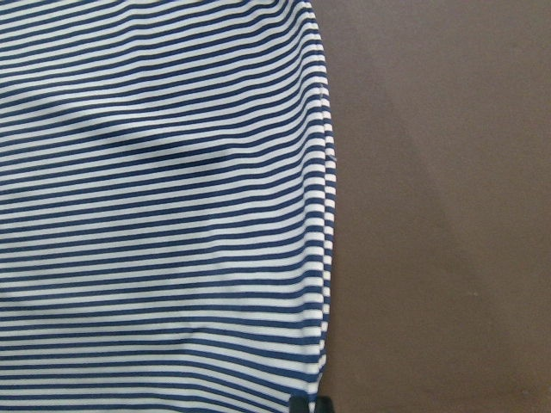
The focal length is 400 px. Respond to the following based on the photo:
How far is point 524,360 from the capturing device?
0.198 metres

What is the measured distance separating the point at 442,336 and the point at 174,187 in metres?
0.167

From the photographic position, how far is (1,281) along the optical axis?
0.243 metres

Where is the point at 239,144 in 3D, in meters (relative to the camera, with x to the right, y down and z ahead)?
(-0.021, -0.035, 0.225)

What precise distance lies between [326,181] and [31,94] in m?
0.196

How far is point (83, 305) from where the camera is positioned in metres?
0.230

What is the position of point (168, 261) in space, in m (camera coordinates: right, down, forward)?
(-0.062, 0.032, 0.227)

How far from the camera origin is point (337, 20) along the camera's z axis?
8.69 inches

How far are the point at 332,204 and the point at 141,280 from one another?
11.7 cm

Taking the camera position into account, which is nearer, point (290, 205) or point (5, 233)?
point (290, 205)

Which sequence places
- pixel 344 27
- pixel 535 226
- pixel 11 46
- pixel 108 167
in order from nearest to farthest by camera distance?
pixel 535 226
pixel 344 27
pixel 108 167
pixel 11 46

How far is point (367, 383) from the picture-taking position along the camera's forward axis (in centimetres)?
21.1

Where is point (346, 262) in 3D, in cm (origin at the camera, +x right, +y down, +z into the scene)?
(3.8, 3.1, 21.6)

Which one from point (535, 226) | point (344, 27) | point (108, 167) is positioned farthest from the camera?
point (108, 167)

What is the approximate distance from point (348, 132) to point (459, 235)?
0.260 ft

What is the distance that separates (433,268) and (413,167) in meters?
0.054

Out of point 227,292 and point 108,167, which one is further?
point 108,167

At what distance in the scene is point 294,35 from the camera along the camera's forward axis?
22.0cm

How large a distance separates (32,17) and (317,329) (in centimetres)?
26.5

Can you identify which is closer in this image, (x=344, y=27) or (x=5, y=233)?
(x=344, y=27)

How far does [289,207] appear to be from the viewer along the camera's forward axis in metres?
0.209

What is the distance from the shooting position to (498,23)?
0.205 m

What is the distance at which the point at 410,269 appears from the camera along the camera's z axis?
0.686ft
